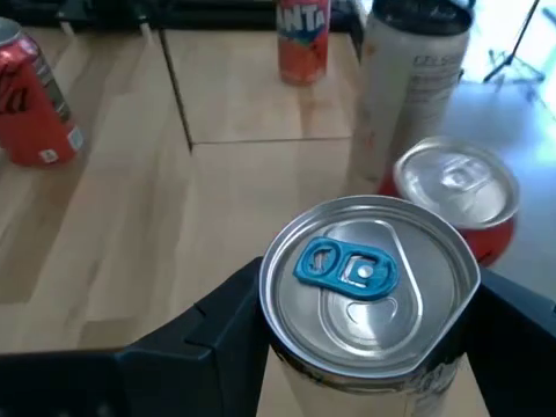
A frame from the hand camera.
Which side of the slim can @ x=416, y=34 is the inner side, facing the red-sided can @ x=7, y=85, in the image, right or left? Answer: Left
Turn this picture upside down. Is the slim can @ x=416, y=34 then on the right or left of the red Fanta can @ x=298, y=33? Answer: Left
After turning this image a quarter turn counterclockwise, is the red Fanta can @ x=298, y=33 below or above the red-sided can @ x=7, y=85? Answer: Above
